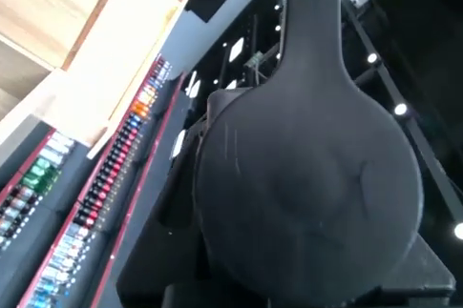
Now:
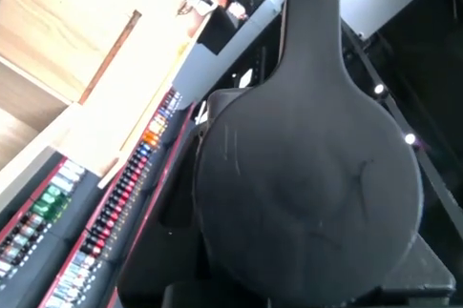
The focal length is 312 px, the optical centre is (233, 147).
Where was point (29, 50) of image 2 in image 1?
[3, 9]
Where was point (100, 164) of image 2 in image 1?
[88, 133]
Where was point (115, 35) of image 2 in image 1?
out of view
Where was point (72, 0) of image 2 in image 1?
out of view
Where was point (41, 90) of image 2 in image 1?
[20, 54]
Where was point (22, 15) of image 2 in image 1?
out of view
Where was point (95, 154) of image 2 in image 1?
[83, 122]
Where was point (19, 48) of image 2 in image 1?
out of view
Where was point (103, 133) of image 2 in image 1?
[90, 102]
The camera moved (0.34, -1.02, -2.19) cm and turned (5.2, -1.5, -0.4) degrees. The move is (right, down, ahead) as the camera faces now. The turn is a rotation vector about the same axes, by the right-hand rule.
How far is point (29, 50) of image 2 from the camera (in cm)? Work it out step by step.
Same point in image 1: (3, 9)
Lens distortion: small
Without the rotation = (3, 9) rotated by (-5.2, 1.5, 0.4) degrees = (24, 42)
Disparity in y = 42 − 50 = -8 px, too small to triangulate
Depth ≈ 71.6 cm
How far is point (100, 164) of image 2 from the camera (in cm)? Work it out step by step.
Same point in image 1: (88, 133)
Lens distortion: small
Without the rotation = (88, 133) rotated by (-5.2, 1.5, 0.4) degrees = (98, 160)
Disparity in y = 160 − 164 = -4 px, too small to triangulate
Depth ≈ 92.8 cm
